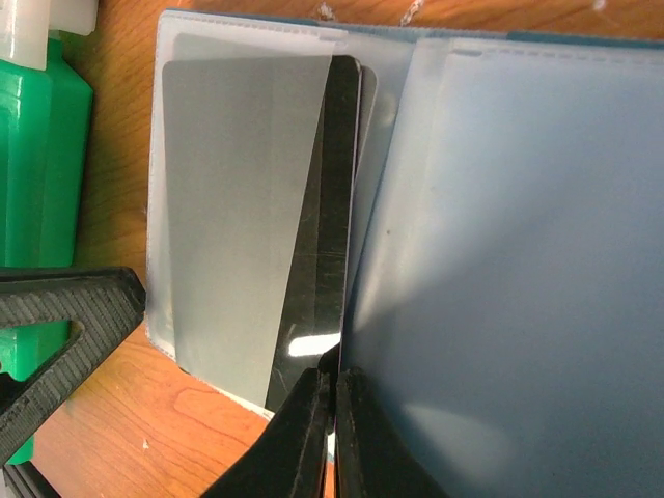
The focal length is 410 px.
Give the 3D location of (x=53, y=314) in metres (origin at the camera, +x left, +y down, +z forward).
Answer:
(0.077, 0.019, 0.111)

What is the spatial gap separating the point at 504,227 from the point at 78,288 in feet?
0.359

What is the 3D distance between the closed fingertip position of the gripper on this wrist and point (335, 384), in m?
0.007

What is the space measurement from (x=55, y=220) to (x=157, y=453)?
0.390 ft

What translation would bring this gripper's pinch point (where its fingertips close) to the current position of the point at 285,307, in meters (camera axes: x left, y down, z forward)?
(0.012, -0.019, -0.002)

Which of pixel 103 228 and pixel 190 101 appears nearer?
pixel 190 101

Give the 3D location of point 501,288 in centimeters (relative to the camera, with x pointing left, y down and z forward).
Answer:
(-2.8, 0.7, 6.6)

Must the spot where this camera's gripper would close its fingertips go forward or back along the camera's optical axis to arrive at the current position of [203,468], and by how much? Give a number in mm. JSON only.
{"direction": "forward", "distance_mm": 63}

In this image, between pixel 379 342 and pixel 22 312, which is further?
pixel 22 312

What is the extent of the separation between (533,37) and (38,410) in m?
0.147

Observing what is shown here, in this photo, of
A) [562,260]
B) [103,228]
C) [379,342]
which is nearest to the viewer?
[562,260]

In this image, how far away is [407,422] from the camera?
80 millimetres

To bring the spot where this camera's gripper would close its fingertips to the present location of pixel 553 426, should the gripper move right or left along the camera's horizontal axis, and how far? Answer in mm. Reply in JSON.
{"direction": "right", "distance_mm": 34}

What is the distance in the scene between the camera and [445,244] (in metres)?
0.071

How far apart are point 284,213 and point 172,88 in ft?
0.152

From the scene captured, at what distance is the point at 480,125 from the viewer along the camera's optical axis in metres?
0.064

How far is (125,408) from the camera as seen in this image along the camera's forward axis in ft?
0.668

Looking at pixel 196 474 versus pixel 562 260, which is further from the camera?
pixel 196 474

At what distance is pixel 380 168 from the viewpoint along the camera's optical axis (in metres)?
0.077

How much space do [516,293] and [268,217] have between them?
0.053 m

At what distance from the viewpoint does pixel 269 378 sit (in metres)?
0.100

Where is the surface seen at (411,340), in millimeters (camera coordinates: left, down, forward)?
(-15, 18, 77)

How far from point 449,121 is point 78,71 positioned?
0.191 m

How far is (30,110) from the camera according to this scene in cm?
14.3

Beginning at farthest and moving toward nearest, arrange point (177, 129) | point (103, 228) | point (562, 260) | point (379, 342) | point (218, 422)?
point (103, 228)
point (218, 422)
point (177, 129)
point (379, 342)
point (562, 260)

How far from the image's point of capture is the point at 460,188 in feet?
0.223

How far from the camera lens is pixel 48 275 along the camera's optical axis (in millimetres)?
119
